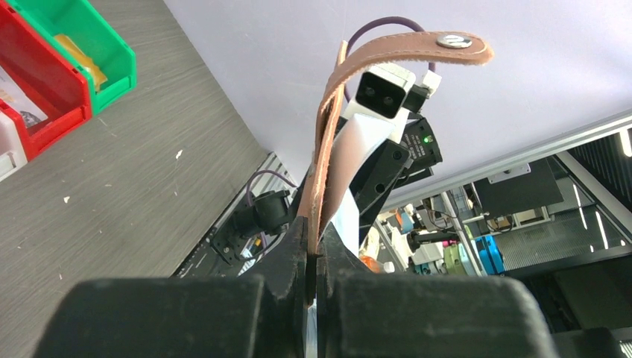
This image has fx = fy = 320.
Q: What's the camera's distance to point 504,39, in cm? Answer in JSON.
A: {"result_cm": 69.7}
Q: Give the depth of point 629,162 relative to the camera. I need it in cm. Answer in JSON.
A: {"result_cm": 387.8}
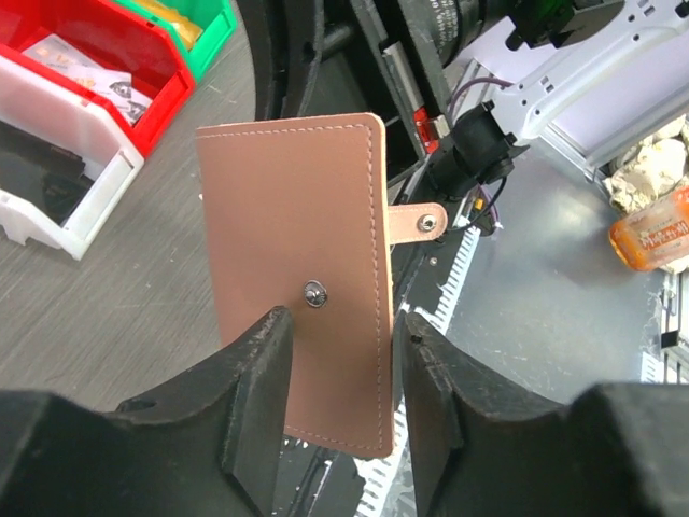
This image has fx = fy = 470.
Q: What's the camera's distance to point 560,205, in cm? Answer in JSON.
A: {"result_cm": 78.1}
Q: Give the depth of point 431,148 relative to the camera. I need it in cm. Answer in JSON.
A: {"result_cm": 20.5}
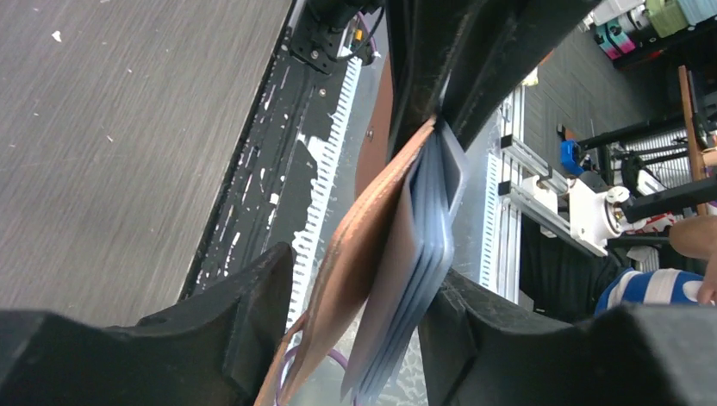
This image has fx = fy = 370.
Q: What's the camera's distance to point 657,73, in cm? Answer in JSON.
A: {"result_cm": 453.8}
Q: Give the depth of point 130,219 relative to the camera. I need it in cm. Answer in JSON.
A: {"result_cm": 35.9}
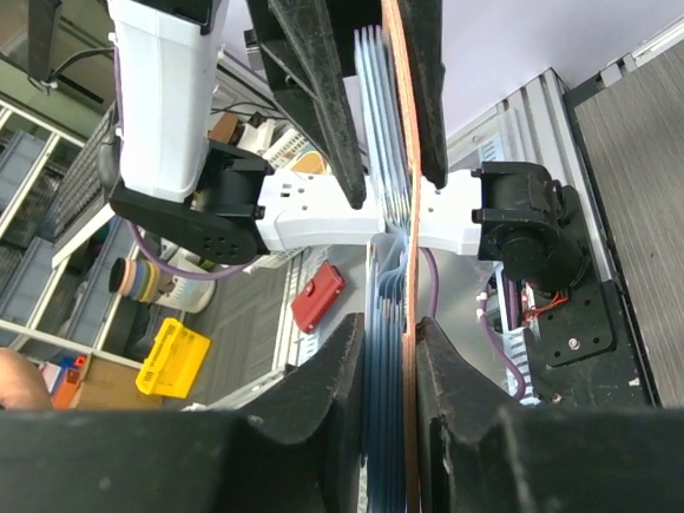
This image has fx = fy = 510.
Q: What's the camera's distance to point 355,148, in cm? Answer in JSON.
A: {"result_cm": 16.8}
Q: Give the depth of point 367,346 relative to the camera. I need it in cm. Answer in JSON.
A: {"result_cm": 12.2}
